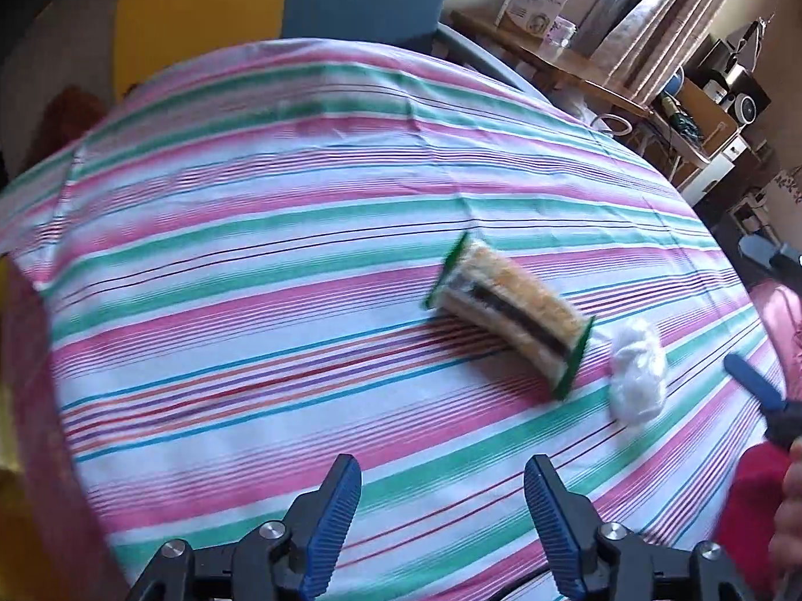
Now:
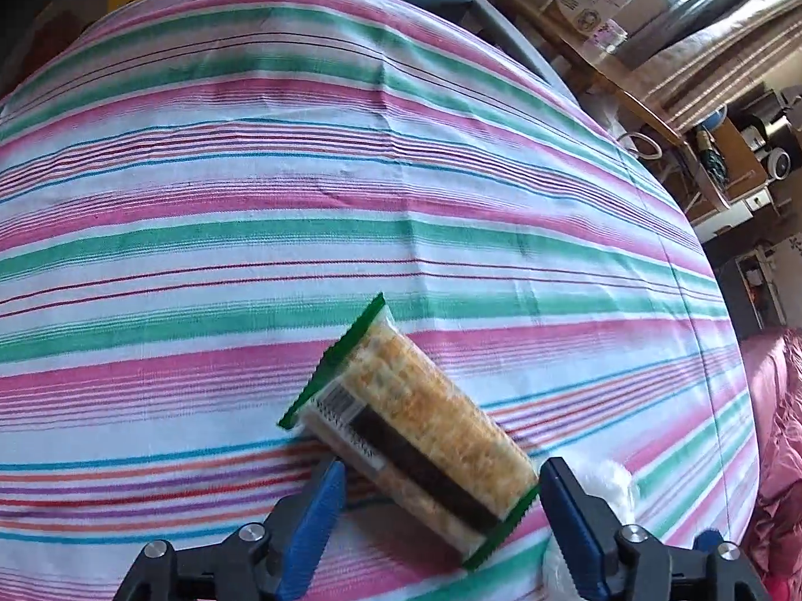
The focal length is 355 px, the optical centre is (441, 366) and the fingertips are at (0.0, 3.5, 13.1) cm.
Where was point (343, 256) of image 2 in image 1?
[427, 220]
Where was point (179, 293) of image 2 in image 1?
[329, 246]
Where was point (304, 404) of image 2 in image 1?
[439, 289]
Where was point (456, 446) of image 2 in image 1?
[533, 300]
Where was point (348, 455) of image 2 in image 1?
[470, 315]
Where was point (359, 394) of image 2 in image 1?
[471, 277]
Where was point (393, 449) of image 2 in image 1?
[498, 303]
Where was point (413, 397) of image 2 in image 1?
[502, 274]
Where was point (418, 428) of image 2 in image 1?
[509, 291]
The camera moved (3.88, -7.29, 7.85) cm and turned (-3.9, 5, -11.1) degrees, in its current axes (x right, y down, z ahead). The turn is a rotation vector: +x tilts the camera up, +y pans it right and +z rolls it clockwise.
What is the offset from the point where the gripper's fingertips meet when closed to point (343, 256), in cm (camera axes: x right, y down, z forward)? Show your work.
Match in image 1: (427, 220)
Lens distortion: too large to triangulate
Depth by eye ≈ 15.8 cm
Right of the camera ≈ -4.6 cm
Down from the camera ≈ -5.2 cm
From the fingertips = (right, down, depth) - fingertips = (-4.6, -5.2, 15.8) - (0.0, 3.5, 13.1) = (-4.6, -8.7, 2.7) cm
Between the fingers? no
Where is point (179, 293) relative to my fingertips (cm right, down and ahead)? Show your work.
Match in image 1: (329, 246)
Lens distortion: too large to triangulate
Depth by eye ≈ 11.7 cm
Right of the camera ≈ -11.0 cm
Down from the camera ≈ -3.0 cm
From the fingertips = (right, down, depth) - fingertips = (-11.0, -3.0, 11.7) - (0.0, 3.5, 13.1) = (-11.0, -6.5, -1.4) cm
Between the fingers? no
